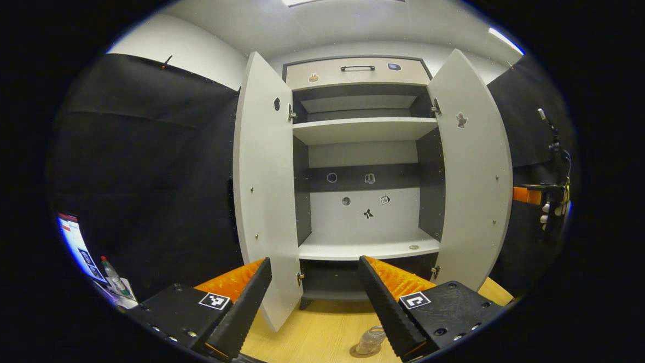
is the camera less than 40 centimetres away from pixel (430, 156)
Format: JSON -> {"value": false}
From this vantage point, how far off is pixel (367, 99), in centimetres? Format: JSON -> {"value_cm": 60.3}
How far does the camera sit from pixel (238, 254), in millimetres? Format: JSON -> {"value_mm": 993}
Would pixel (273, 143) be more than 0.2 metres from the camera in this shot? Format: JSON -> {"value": true}
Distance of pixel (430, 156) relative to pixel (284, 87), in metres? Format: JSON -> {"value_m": 0.548}
